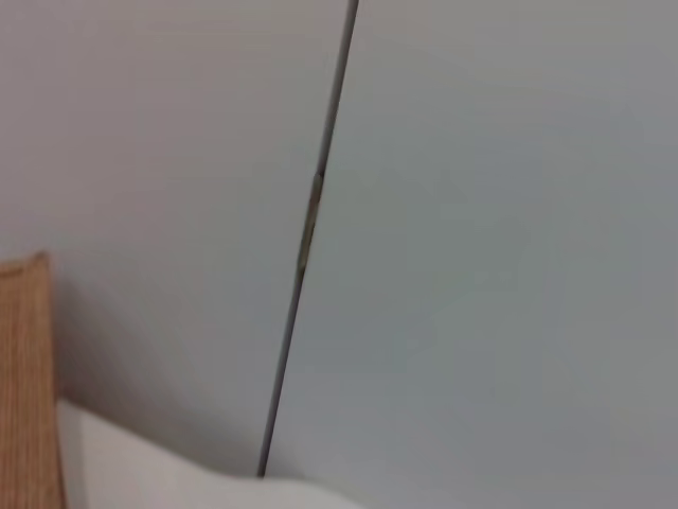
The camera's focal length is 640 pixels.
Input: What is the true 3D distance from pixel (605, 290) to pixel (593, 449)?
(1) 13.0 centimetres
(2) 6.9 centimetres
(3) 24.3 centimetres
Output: (2) 6.9 centimetres
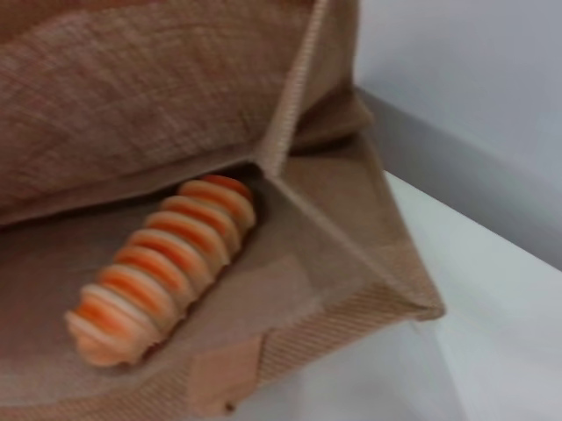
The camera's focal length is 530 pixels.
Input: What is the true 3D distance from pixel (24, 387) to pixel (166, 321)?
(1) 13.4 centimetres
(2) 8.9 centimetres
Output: (2) 8.9 centimetres
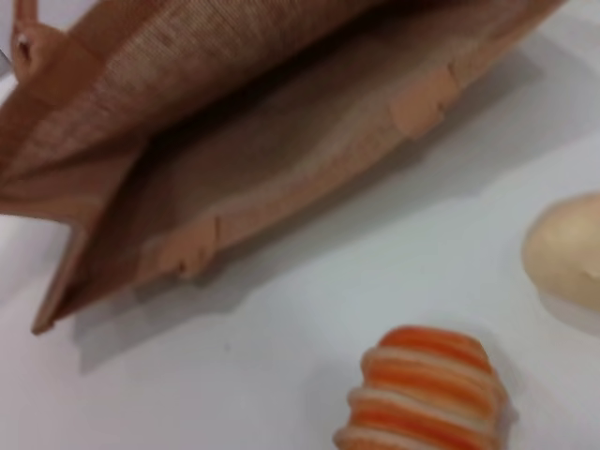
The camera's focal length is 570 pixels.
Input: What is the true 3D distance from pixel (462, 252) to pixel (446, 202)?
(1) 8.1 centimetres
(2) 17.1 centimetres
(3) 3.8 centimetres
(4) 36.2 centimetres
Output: (3) 3.8 centimetres
